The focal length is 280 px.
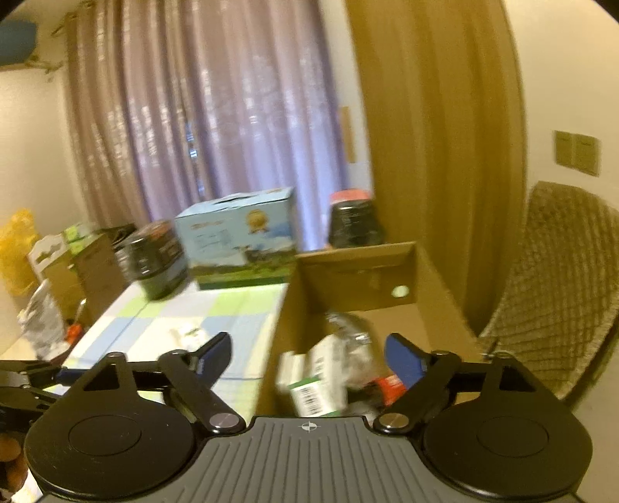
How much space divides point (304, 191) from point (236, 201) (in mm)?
931

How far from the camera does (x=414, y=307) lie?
51.5 cm

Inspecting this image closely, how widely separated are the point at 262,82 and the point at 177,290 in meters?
1.178

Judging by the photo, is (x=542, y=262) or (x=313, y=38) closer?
(x=542, y=262)

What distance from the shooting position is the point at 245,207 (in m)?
0.598

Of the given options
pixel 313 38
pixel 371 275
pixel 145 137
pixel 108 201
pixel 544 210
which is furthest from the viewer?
pixel 108 201

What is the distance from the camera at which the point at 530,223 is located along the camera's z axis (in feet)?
2.002

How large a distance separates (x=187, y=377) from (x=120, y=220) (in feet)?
6.893

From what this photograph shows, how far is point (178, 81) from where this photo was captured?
49.22 inches

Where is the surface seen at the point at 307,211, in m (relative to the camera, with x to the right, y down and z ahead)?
(-0.001, -0.302, 1.572)

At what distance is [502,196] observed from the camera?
71.0 cm

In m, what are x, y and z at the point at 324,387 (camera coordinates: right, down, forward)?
(0.016, 0.114, 0.257)

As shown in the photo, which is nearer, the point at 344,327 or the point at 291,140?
the point at 344,327

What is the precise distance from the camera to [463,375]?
76 millimetres

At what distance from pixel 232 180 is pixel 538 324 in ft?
5.066

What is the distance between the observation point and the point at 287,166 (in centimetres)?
147.3

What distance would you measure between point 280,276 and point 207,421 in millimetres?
617

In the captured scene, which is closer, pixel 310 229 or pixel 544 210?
pixel 544 210

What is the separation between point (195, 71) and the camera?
1253 millimetres

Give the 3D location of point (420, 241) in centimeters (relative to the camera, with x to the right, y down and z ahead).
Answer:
(32.5, -7.4, 79.2)

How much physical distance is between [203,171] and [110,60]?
106.5cm

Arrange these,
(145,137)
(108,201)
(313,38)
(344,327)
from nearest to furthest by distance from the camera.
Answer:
(344,327) → (313,38) → (145,137) → (108,201)

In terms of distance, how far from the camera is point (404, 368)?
4.14 inches
